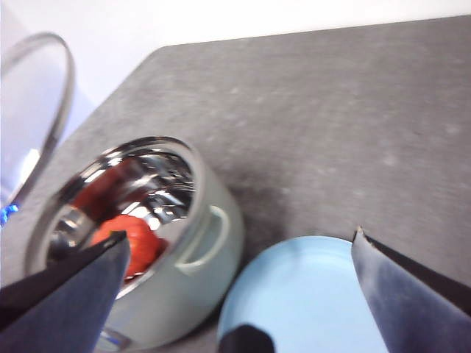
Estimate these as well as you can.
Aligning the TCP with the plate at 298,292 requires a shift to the right.
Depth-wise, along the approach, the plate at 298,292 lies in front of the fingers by 0.188 metres.
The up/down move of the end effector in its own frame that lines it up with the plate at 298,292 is 0.187 metres down.
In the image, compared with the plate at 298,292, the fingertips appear higher.
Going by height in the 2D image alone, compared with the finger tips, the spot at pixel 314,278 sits lower.
